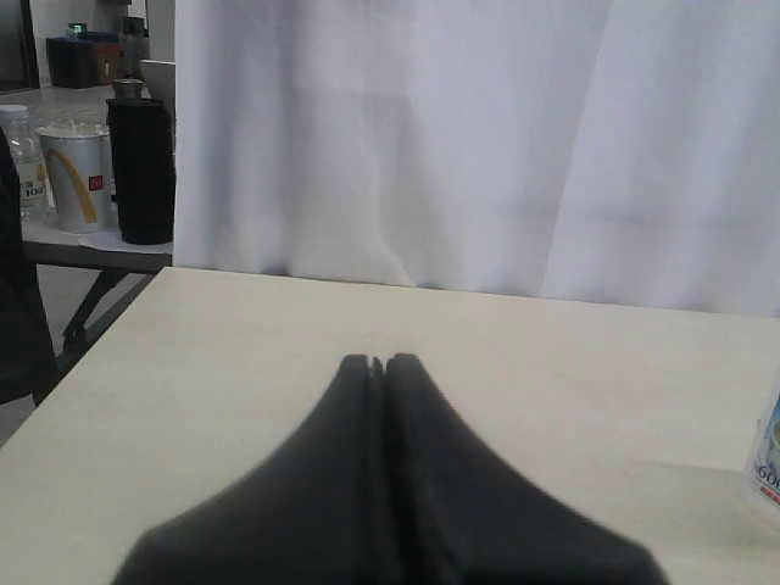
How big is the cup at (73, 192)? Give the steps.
Real size ≈ 13.7 cm
Opposite edges: (71, 127), (75, 232)
Size in pixels = sqrt((75 - 71)^2 + (232 - 127)^2) = 105 px
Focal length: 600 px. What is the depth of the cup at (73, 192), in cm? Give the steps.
Distance from the camera = focal length * real size / size in pixels = 600 * 13.7 / 105 = 78.3 cm
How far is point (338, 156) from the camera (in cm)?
64.7
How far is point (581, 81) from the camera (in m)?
0.619
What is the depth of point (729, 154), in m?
0.657
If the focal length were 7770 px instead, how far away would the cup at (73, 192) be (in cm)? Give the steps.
Distance from the camera = focal length * real size / size in pixels = 7770 * 13.7 / 105 = 1013.8 cm
